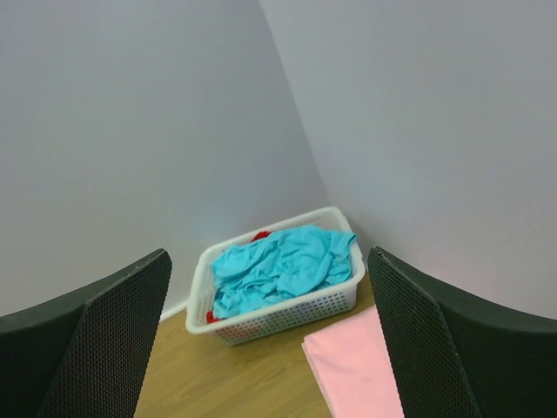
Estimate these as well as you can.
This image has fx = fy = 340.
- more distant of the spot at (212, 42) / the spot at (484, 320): The spot at (212, 42).
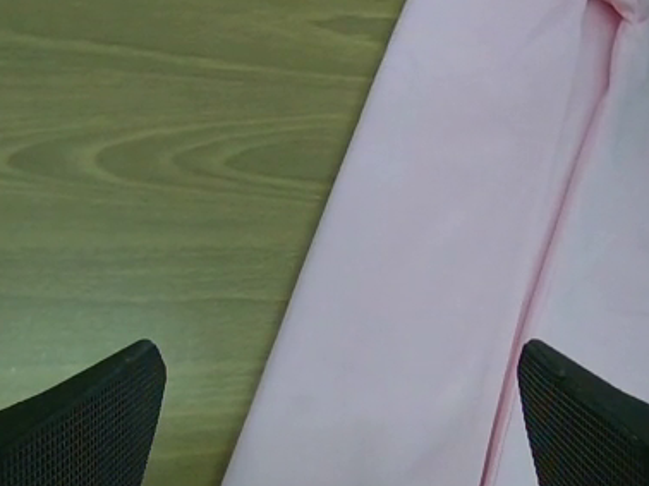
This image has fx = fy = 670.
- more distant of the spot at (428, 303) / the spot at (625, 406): The spot at (428, 303).
